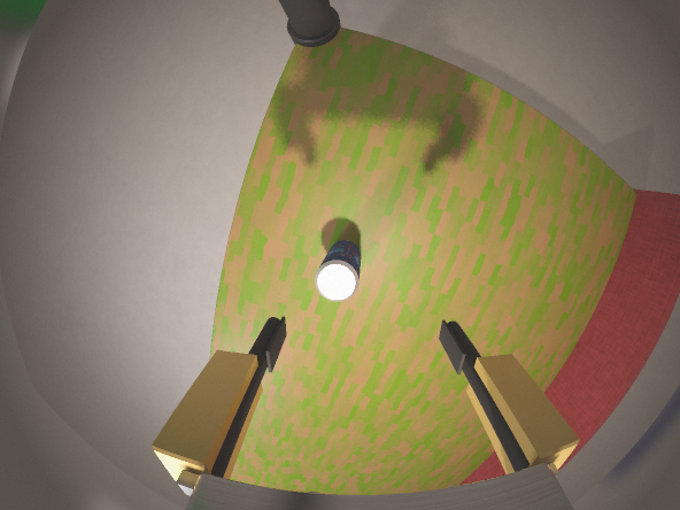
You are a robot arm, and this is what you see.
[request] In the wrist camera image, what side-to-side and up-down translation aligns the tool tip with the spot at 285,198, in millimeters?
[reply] Centering the claw on the spot at 285,198 means moving it 116 millimetres left and 62 millimetres up.
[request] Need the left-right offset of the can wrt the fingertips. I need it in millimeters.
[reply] The horizontal offset in the image from the tool tip to the can is 22 millimetres left.
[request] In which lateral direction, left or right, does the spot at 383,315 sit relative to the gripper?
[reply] The spot at 383,315 lies to the gripper's right.
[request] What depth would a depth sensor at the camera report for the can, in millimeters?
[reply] The estimated depth of the can from the camera is 321 millimetres.
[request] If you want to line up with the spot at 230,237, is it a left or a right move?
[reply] To reach the spot at 230,237, the hand has to go left.
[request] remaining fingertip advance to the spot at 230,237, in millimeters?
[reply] The spot at 230,237 lies ahead of the gripper tips, along the gripper axis, by 310 millimetres.
